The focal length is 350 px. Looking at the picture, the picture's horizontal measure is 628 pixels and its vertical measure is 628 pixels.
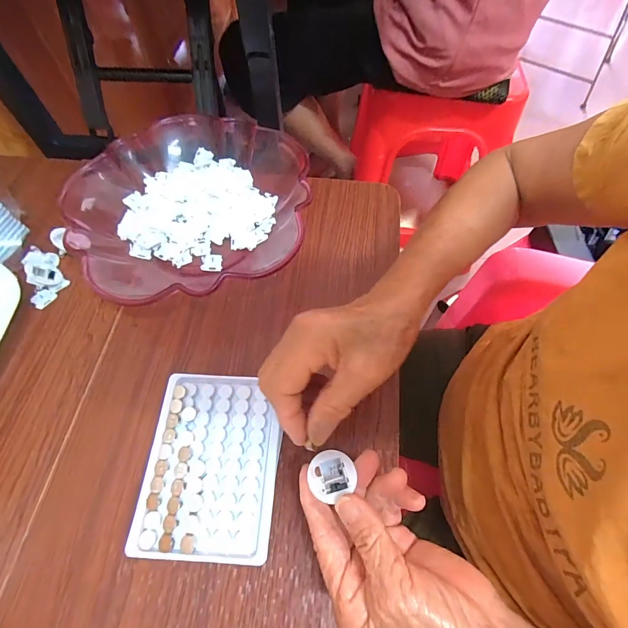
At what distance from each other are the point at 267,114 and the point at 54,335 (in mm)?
418

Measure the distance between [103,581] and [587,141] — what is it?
47.5 cm

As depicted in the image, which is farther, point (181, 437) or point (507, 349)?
point (507, 349)

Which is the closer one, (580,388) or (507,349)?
(580,388)

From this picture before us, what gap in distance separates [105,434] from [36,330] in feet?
0.456

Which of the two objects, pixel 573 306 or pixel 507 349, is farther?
pixel 507 349

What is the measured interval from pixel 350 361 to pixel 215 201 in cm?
28.8

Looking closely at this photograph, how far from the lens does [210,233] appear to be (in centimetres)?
39.5

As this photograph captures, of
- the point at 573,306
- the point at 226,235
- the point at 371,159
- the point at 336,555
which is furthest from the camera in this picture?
the point at 371,159

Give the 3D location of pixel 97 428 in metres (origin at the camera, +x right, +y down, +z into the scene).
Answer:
(-0.193, 0.102, 0.310)

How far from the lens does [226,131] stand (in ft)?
1.353

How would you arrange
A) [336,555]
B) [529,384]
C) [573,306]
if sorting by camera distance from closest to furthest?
[336,555] → [573,306] → [529,384]

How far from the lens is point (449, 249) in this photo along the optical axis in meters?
0.261

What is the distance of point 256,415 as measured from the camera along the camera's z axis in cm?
28.5

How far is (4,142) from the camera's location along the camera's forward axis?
1.800 feet

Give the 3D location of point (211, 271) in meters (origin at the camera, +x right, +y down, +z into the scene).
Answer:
(-0.109, -0.045, 0.373)

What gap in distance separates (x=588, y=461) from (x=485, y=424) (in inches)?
4.00

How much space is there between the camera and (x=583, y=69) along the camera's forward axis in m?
1.867

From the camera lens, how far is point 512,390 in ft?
0.970

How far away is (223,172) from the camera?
421mm

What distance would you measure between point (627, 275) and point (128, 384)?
39.5 centimetres

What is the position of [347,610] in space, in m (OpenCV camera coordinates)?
(0.019, 0.165, 0.194)

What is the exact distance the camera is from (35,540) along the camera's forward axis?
27.0 centimetres
